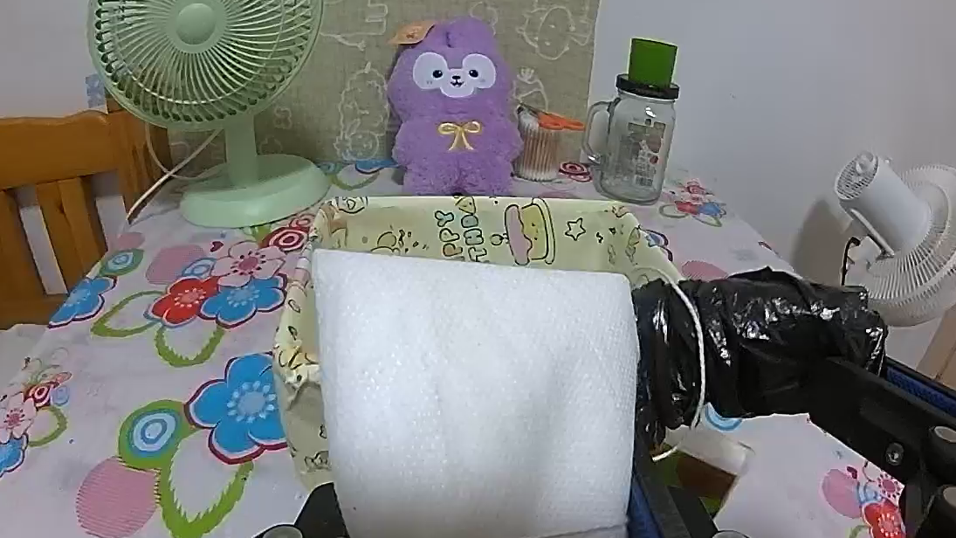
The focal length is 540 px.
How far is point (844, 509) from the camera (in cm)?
25.8
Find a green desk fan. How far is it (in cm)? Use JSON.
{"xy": [209, 39], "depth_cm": 35.6}
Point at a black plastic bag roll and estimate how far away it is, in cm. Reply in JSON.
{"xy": [759, 345], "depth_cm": 12.8}
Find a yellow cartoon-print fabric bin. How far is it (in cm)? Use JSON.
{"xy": [462, 227], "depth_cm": 33.7}
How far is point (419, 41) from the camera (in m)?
0.558
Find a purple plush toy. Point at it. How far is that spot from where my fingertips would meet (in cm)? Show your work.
Where the fingertips would meet: at (499, 439), depth ~ 13.1 cm
Purple plush toy: at (457, 118), depth ~ 54.1 cm
Forward = object depth - fingertip depth = 54.1 - 13.1 = 41.0 cm
Right of the fingertips ~ -4.5 cm
Down from the fingertips ~ -22.4 cm
Straight-line distance = sqrt(forward**2 + right**2 + down**2) = sqrt(41.0**2 + (-4.5)**2 + (-22.4)**2) = 46.9 cm
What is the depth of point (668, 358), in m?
0.130
